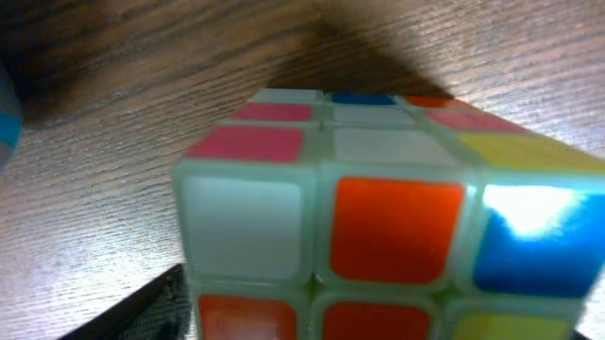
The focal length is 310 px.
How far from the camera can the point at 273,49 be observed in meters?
0.09

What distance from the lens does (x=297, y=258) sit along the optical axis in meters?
0.04

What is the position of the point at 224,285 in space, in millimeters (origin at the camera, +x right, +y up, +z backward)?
(-11, -17, -44)

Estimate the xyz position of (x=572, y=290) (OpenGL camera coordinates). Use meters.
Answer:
(0.038, -0.017, -0.043)

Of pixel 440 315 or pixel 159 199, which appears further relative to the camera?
pixel 159 199

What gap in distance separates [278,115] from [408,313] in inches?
1.61

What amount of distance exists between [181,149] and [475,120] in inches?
3.25

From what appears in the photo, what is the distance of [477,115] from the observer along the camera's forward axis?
0.07 metres

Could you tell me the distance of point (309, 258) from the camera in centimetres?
4.2

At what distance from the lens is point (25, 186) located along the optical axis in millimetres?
109

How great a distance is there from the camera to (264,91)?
0.09 m

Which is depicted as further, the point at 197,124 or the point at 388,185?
the point at 197,124

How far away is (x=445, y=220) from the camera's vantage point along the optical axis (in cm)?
3.9

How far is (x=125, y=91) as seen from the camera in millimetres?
93

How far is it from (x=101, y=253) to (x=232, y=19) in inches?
3.95

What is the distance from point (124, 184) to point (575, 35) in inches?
5.48

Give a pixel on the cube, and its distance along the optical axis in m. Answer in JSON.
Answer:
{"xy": [379, 217], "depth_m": 0.039}
